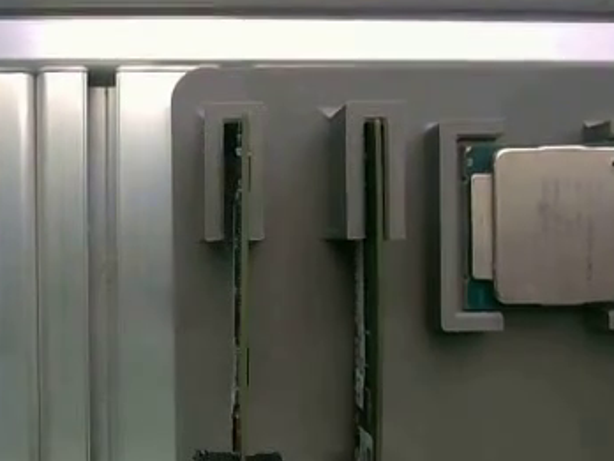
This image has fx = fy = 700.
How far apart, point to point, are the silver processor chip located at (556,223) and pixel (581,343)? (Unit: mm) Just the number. 40
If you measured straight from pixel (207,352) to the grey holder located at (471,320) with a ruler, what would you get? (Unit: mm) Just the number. 74
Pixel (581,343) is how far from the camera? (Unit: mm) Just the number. 213
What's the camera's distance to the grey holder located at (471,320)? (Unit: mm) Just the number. 197
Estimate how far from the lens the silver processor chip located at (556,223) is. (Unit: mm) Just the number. 199
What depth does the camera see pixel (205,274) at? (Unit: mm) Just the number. 198
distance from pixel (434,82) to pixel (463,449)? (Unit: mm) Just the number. 107
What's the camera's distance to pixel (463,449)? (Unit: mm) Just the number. 207
